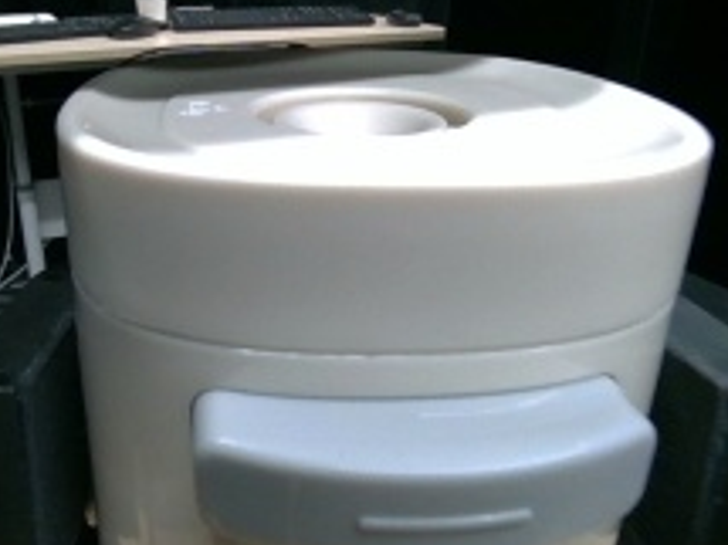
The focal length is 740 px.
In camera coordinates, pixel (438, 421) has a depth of 62 millimeters.
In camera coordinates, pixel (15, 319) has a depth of 79 millimeters.
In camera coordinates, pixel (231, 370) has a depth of 62 millimeters.
